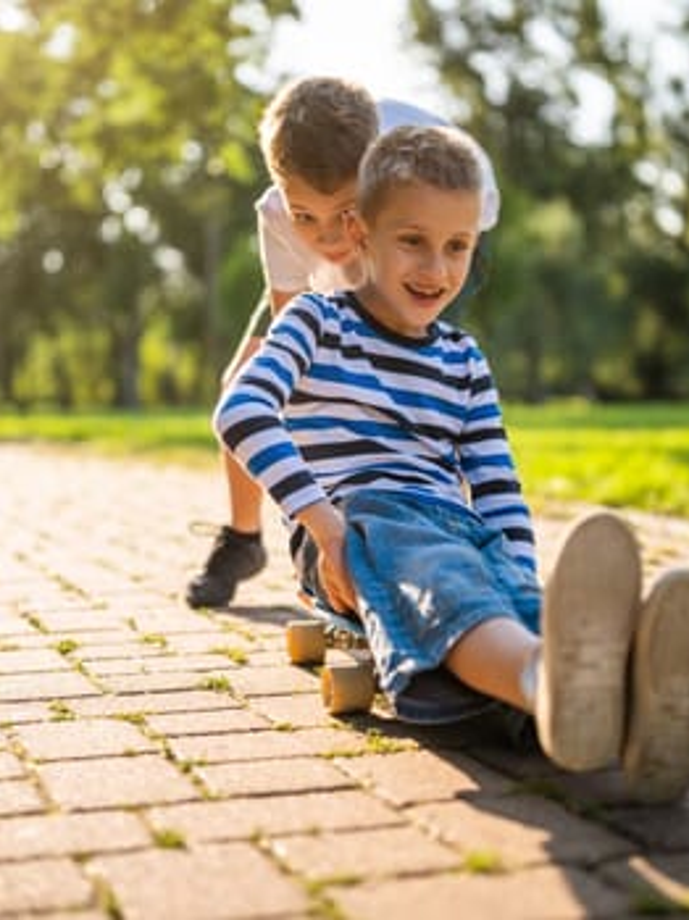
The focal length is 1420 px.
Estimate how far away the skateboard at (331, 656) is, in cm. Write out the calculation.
Opposite edges: (295, 619), (368, 712)
Physical size ≈ 26.6 cm
Apparent size = √((368 − 295)² + (712 − 619)²) = 118 px
Depth = focal length × physical size ÷ apparent size = 1420 × 26.6 ÷ 118 = 320.1 cm
